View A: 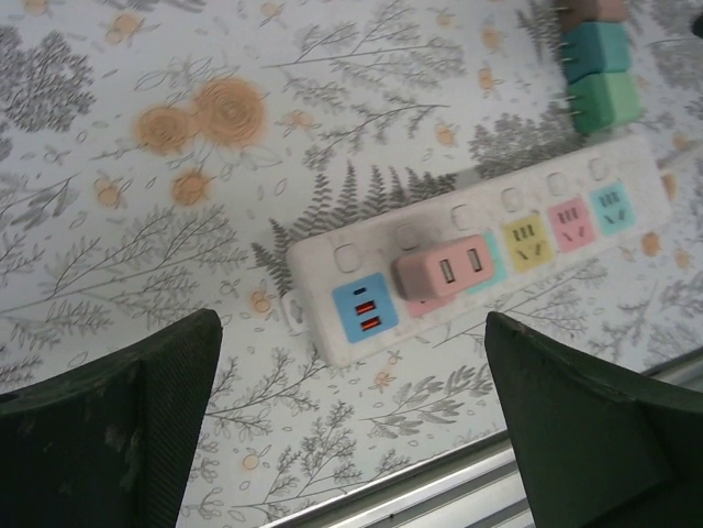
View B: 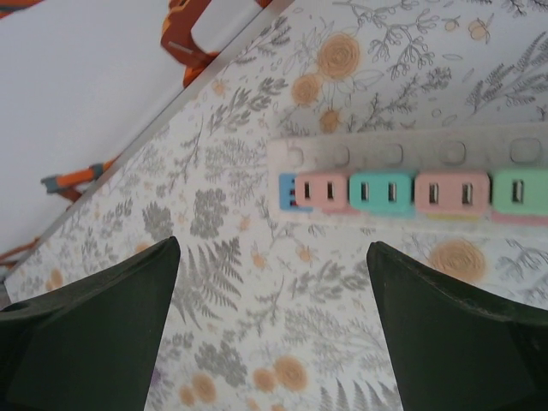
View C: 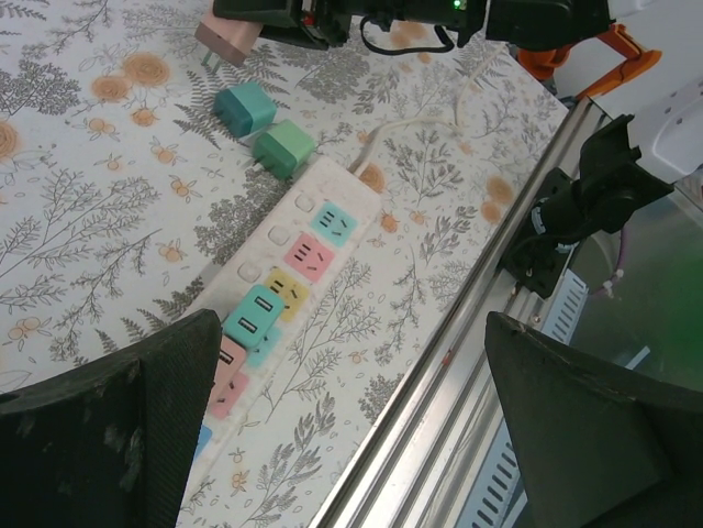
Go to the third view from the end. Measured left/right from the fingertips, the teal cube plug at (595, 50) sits 19 centimeters right.
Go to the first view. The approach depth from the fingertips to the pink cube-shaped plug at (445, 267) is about 6 centimeters.
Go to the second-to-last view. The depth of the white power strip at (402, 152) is 25 centimeters.
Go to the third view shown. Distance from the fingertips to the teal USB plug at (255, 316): 14 centimeters.
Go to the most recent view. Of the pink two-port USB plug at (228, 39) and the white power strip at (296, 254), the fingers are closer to the white power strip.
